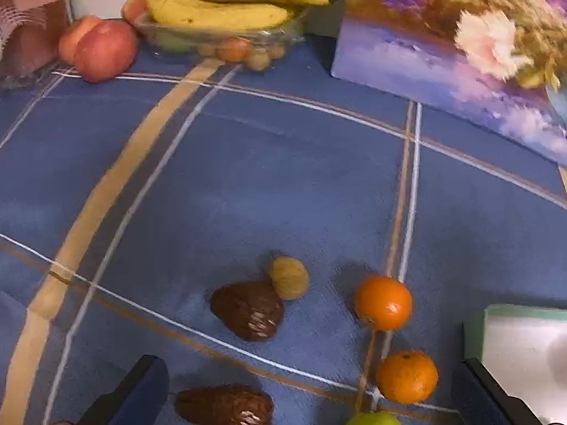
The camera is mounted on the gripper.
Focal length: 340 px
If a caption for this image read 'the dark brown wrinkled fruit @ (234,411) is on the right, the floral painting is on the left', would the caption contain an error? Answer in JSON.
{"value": "yes"}
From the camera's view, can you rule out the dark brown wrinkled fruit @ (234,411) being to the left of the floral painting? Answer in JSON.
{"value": "no"}
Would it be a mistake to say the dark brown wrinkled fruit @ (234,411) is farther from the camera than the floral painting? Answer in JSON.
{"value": "yes"}
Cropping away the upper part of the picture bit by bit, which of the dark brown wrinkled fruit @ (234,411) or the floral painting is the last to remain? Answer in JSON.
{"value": "the dark brown wrinkled fruit"}
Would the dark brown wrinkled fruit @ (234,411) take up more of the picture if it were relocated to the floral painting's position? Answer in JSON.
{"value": "no"}
